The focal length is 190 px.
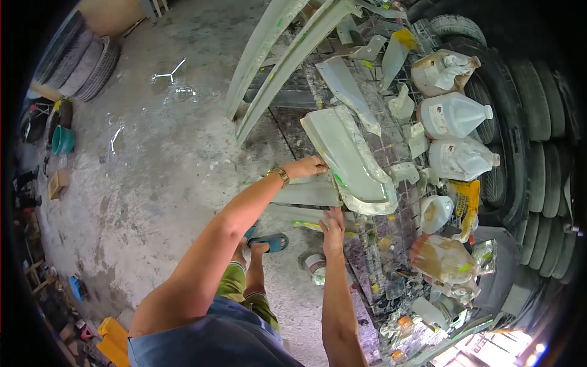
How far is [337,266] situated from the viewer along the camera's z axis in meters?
0.44

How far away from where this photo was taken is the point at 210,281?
0.688 feet

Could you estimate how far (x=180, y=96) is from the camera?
3.363 ft

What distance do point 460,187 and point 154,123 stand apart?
5.959 ft

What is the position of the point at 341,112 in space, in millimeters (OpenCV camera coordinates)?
(102, -183, 427)

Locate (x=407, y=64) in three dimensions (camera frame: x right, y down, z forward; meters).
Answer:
(0.430, -0.490, 0.535)

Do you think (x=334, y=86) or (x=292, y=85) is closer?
(x=334, y=86)

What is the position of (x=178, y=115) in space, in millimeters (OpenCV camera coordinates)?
(-849, -504, 1035)

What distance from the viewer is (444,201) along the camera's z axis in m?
0.51

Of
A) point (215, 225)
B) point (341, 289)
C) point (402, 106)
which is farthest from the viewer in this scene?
point (402, 106)

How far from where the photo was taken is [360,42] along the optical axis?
455 mm

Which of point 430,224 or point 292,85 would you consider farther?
point 292,85

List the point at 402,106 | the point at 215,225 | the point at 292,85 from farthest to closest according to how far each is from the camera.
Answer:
the point at 292,85 > the point at 402,106 > the point at 215,225

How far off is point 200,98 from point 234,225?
1169mm

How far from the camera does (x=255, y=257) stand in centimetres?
103.3

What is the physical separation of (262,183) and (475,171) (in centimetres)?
62.6

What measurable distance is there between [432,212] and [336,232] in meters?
0.40

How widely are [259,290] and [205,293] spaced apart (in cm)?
69.1

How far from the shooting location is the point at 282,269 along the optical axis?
127.9 cm

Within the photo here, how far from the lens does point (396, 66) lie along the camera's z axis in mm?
502

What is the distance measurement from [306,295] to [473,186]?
4.517 feet

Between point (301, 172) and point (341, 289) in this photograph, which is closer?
point (341, 289)

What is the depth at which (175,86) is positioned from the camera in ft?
3.29
